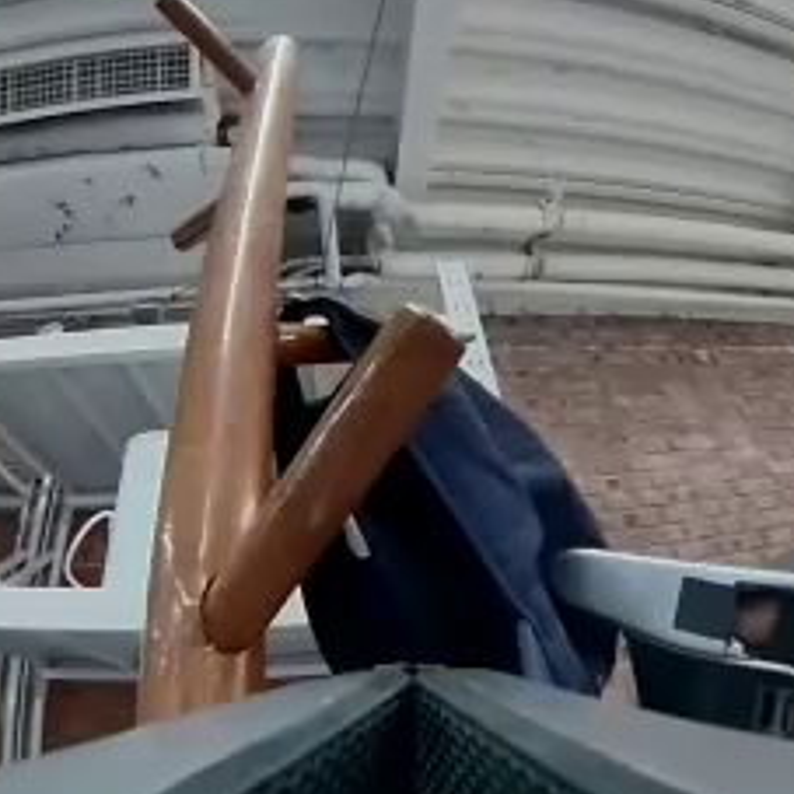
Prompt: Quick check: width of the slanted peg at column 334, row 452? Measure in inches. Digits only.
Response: 0.7

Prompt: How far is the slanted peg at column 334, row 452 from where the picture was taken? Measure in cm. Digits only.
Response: 10.8

